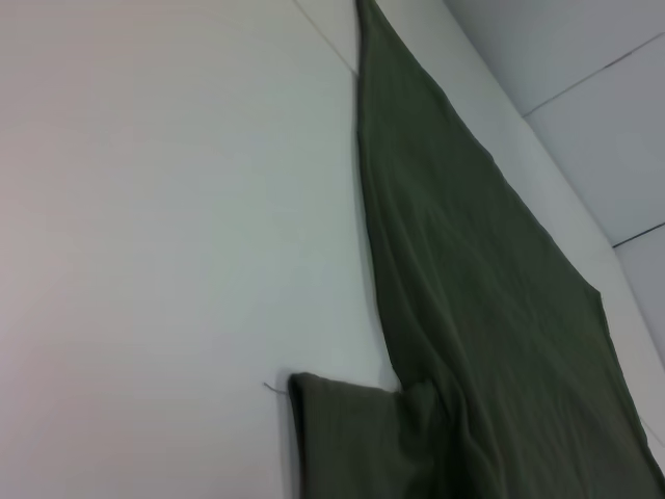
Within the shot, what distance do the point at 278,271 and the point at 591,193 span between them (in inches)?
44.25

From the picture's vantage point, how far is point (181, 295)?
0.209 m

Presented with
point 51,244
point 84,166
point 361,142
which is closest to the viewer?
point 51,244

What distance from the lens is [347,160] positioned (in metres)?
0.384

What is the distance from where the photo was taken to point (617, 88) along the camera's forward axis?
43.13 inches

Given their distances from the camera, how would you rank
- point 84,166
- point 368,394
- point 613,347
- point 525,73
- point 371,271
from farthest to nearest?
point 525,73
point 613,347
point 371,271
point 368,394
point 84,166

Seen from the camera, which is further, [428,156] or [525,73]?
[525,73]

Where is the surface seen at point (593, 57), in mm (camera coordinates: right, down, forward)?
(444, -326, 1059)

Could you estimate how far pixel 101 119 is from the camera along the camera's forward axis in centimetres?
21.8

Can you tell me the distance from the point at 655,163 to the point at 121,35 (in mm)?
1173

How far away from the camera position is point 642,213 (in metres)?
1.270

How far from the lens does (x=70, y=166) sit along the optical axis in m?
0.195

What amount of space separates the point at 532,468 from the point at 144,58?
0.314 m

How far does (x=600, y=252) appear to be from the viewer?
1.132 meters

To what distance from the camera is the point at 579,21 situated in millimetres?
1019

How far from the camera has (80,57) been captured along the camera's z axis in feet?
0.735

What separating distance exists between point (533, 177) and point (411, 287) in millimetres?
625

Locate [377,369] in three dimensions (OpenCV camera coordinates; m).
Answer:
(0.024, 0.054, 0.293)

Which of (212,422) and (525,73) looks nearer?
(212,422)

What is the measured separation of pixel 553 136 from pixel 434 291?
887mm

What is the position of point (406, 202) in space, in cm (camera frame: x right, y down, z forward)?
(5.4, -3.4, 41.9)

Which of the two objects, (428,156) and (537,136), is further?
(537,136)

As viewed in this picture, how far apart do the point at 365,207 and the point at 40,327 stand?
237 mm
